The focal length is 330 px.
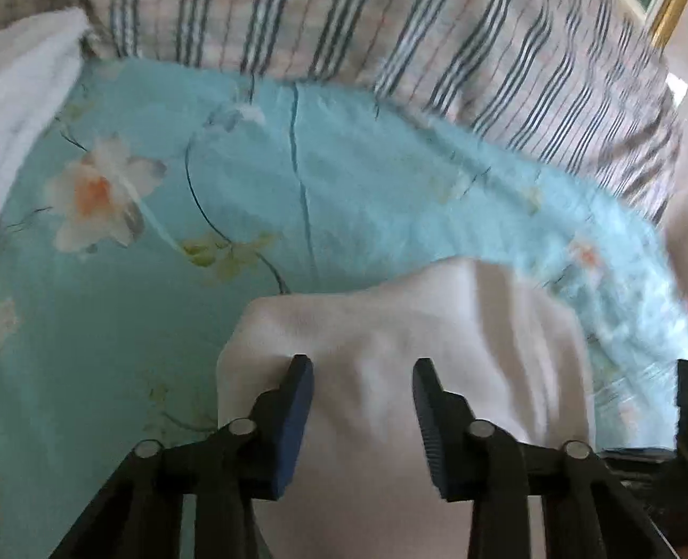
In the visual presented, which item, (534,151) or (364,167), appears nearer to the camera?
(364,167)

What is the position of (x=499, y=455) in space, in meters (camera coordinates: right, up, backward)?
(0.036, -0.042, -0.064)

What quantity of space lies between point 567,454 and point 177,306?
0.653 feet

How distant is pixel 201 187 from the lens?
0.744 feet

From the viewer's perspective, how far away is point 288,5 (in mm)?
248

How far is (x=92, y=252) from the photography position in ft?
0.566

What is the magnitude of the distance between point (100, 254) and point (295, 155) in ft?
0.598

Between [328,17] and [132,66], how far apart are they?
8.49 inches

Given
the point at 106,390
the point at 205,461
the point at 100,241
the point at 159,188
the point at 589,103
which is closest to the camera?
the point at 205,461

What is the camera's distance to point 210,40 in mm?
263

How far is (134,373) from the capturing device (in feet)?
0.489

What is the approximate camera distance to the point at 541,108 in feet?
1.231

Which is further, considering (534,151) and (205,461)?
(534,151)

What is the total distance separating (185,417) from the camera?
14.8cm

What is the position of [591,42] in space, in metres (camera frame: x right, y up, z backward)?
(0.378, 0.375, -0.301)

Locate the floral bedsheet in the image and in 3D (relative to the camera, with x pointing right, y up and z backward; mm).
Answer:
(120, 297), at (-137, -11, -168)

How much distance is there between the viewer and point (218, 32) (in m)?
0.258

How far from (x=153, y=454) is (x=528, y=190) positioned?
46.7 centimetres
